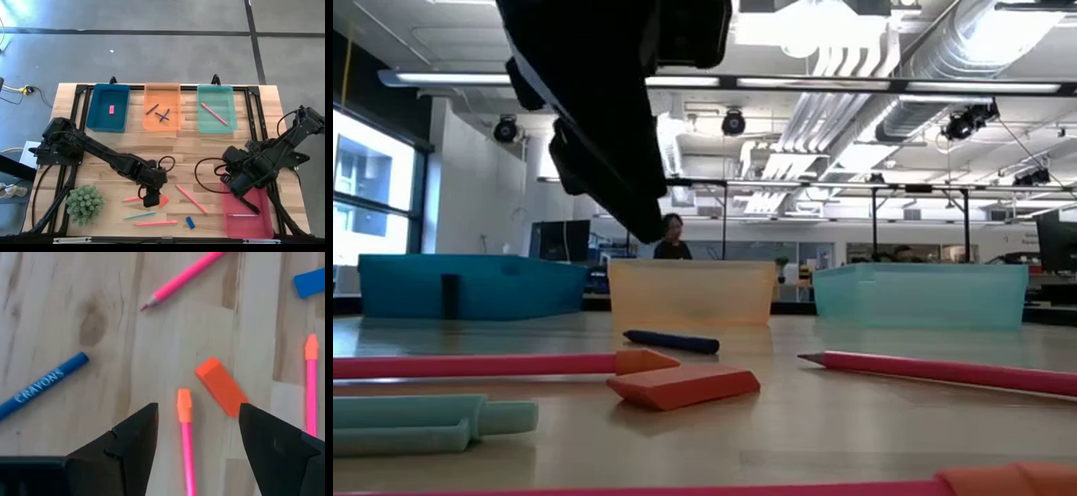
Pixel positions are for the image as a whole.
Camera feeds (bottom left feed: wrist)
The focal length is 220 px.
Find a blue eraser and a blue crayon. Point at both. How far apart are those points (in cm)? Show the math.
Blue eraser: at (313, 282), depth ≈ 21.1 cm
Blue crayon: at (29, 393), depth ≈ 14.1 cm
Difference across the image ≈ 24.9 cm
Depth difference = 21.1 - 14.1 = 7.0 cm
Straight-line distance = √(difference across the image² + depth difference²) = √(24.9² + 7.0²) = 25.9 cm
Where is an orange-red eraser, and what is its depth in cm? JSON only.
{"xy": [223, 386], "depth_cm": 17.8}
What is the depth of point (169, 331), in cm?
17.6
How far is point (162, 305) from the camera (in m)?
0.18
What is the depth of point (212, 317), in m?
0.19
